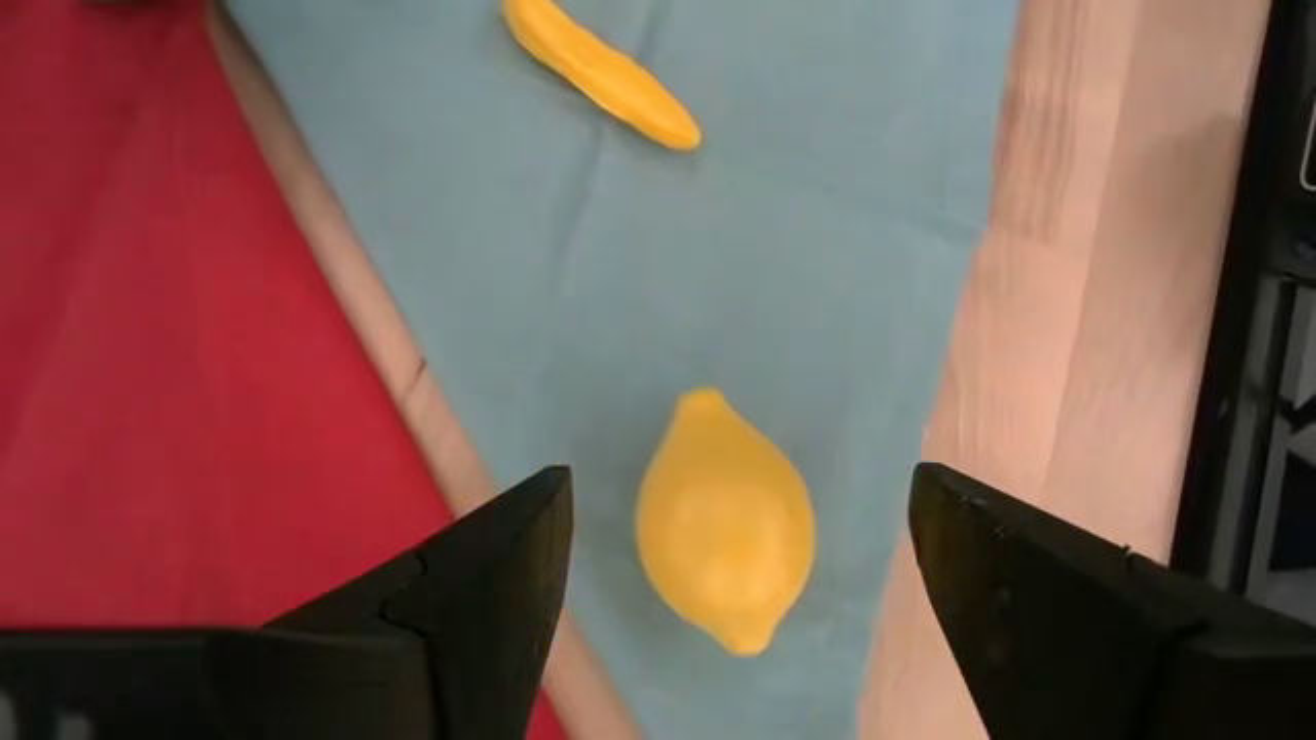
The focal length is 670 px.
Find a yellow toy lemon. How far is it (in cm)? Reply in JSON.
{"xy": [724, 514], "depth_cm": 15.1}
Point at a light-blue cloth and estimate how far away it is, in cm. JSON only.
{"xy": [613, 270], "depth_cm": 18.5}
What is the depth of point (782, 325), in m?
0.190
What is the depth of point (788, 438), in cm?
18.8
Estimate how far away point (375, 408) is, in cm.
17.2
